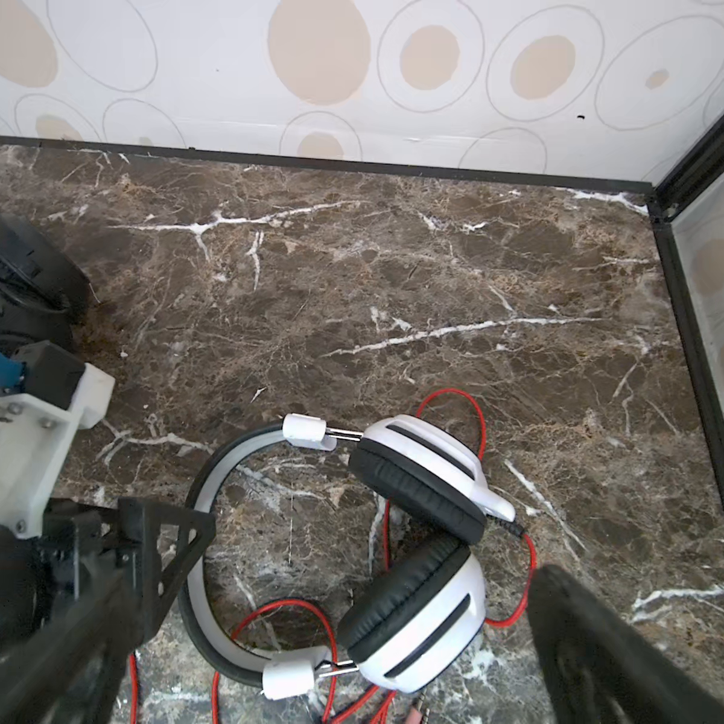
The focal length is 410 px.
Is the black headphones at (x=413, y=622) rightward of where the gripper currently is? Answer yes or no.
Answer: Yes
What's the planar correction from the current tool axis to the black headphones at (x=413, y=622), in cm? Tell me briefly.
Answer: Move the gripper 4.6cm to the right and 13.9cm down.
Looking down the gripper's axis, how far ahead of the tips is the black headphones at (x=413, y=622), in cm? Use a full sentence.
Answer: To be level with the black headphones at (x=413, y=622), the gripper must still advance 7.8cm.
